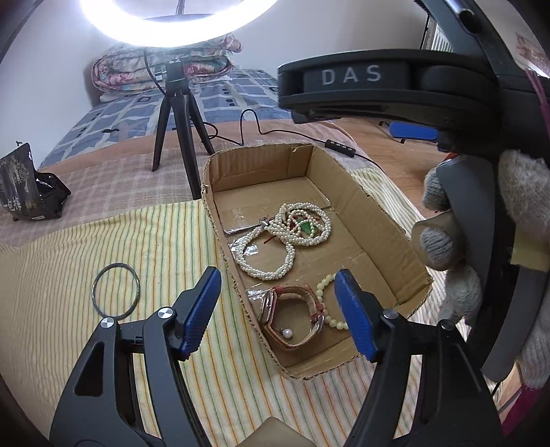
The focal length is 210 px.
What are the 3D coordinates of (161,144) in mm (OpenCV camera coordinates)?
(-188, -119, 298)

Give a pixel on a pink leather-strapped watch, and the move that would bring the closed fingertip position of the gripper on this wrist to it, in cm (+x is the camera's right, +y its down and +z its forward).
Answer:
(292, 316), offset (1.6, 6.1, 5.5)

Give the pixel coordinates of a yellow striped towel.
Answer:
[69, 275]

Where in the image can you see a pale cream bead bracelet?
[325,292]

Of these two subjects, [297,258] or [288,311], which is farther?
[297,258]

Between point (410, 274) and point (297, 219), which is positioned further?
point (297, 219)

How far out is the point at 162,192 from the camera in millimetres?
289

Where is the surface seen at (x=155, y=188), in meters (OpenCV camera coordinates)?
(-0.190, -0.044, 0.294)

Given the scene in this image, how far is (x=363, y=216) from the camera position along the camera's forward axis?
0.25m

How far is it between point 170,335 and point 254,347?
0.13m

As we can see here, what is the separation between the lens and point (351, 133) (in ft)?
4.44

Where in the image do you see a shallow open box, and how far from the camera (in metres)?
[375, 219], 0.231 metres

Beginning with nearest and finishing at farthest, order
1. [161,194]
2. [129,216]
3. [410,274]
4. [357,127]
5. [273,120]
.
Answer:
[410,274] → [129,216] → [161,194] → [273,120] → [357,127]

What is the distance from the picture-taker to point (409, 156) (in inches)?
51.52

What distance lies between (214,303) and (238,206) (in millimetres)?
186

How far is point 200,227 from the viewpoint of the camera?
0.826 feet

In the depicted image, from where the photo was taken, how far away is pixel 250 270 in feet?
0.70

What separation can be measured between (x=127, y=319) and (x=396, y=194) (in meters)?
0.45

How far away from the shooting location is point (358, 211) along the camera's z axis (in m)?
0.25

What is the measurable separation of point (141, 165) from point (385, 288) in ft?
1.43

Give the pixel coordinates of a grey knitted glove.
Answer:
(447, 240)

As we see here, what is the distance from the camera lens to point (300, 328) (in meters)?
0.18
